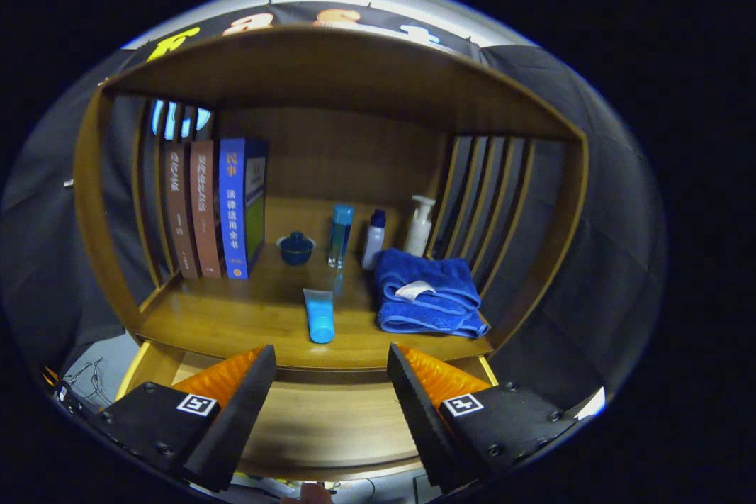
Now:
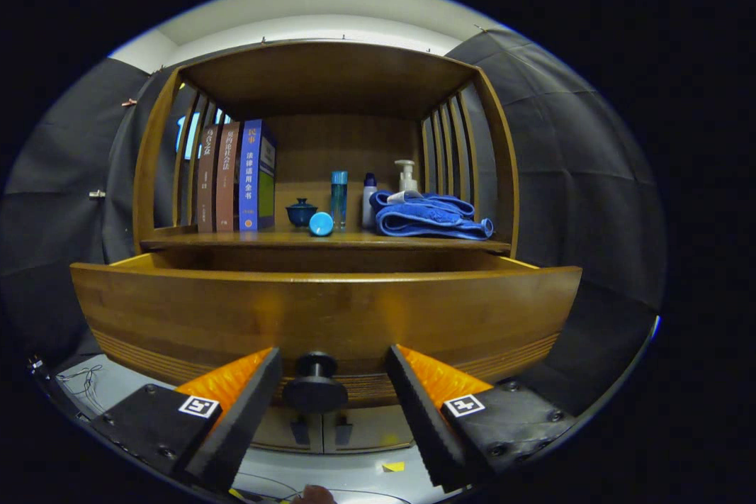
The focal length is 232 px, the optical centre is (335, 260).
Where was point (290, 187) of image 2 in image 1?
[283, 204]
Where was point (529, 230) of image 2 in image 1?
[527, 260]
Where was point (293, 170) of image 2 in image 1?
[288, 184]
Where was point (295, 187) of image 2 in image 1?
[289, 204]
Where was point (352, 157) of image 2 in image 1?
[361, 171]
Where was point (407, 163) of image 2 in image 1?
[426, 202]
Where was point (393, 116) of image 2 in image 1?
[423, 123]
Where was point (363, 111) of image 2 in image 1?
[386, 113]
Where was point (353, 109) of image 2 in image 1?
[374, 110]
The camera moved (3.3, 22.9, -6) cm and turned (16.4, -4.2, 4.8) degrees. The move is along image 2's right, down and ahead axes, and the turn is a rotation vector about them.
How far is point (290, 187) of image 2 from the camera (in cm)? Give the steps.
Same point in image 1: (283, 204)
Lens distortion: too large to triangulate
Depth by eye ≈ 56.6 cm
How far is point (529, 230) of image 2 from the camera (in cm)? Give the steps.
Same point in image 1: (527, 260)
Lens distortion: too large to triangulate
Depth by eye ≈ 60.2 cm
